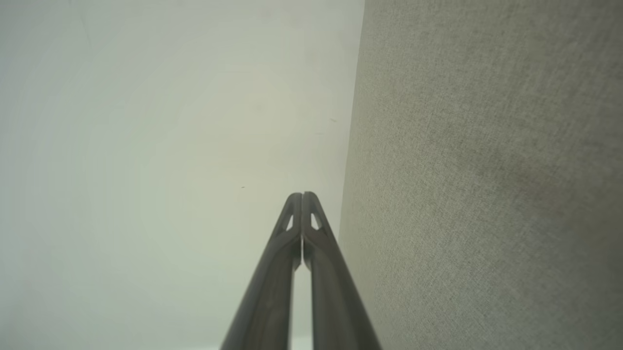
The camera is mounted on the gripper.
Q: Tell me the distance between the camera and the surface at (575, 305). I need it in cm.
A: 9.5 cm
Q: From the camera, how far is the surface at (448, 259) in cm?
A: 17.0 cm
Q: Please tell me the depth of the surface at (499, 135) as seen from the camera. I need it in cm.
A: 12.8 cm
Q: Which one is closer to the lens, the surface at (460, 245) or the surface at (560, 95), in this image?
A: the surface at (560, 95)
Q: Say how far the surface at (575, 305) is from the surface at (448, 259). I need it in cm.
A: 7.7 cm
